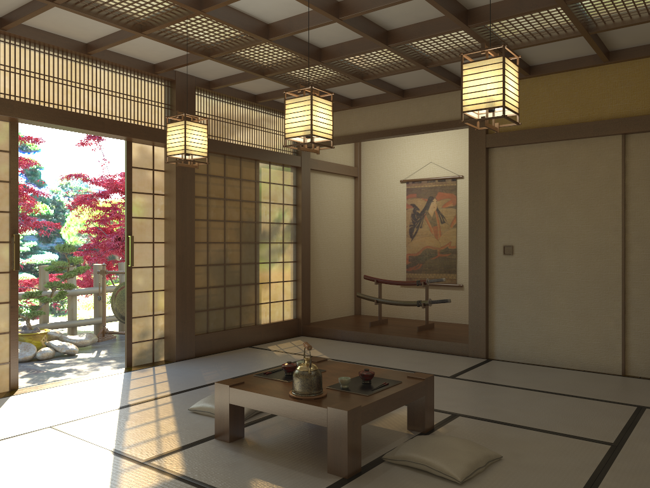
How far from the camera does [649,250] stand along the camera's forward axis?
5.12 m

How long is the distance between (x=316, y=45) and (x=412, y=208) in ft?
11.2

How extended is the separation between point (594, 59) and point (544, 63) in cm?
46

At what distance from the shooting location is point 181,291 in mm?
5853

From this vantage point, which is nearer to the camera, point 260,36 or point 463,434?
point 463,434

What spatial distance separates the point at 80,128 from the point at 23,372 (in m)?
2.63

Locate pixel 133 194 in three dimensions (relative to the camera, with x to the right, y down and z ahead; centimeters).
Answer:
(-191, -50, 562)

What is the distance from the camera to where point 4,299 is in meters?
4.64

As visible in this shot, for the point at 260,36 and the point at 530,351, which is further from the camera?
the point at 530,351

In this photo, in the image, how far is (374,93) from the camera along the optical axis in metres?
6.66

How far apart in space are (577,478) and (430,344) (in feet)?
11.2

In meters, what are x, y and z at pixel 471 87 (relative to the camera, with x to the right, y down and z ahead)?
(0.72, -0.77, 2.78)

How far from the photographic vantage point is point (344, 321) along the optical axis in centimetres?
779

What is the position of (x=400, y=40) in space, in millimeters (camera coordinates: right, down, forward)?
(639, -1708, 4739)

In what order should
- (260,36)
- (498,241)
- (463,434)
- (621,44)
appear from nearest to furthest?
(463,434) < (260,36) < (621,44) < (498,241)

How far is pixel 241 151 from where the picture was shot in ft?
21.5

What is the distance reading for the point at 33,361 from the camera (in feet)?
20.6

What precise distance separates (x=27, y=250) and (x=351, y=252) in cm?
649

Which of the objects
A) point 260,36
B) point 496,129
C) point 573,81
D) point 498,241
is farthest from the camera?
point 498,241

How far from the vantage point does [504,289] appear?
5883 mm

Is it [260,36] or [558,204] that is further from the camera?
[558,204]

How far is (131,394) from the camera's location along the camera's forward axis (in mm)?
4502

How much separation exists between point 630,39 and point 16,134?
210 inches
